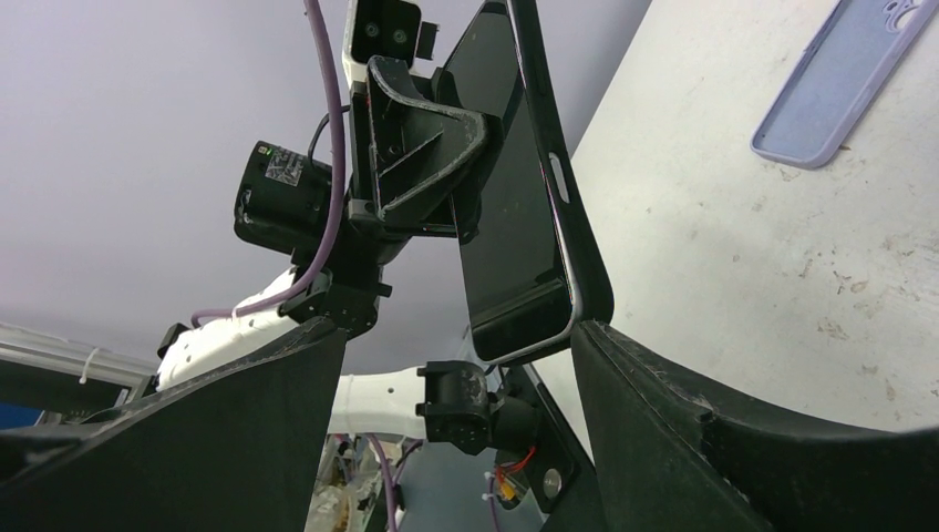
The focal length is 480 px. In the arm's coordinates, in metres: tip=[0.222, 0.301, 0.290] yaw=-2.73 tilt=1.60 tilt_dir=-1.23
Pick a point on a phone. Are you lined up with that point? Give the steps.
Phone: pixel (536, 282)
Going straight down, the gripper lands at: (549, 354)
Error right in the image ≈ 0.008 m (as if seen from straight overhead; perspective puts the point's pixel left of the landing spot)
Error up in the image ≈ 0.023 m
Image right, in the arm's axes = (cos(yaw), sin(yaw)) = (cos(-2.73), sin(-2.73)) = (-0.916, -0.400)
Image up, in the arm's axes = (-sin(yaw), cos(yaw)) = (0.400, -0.916)
Move = error right · image right + error up · image up = 0.008 · (-0.916, -0.400) + 0.023 · (0.400, -0.916) = (0.002, -0.024) m
New position = tip + move = (0.222, 0.301) + (0.002, -0.024) = (0.224, 0.277) m
Distance to move = √(0.002² + (-0.024)²) = 0.024 m
Lined up (within 0.02 m)? 0.024 ≥ 0.02, so no
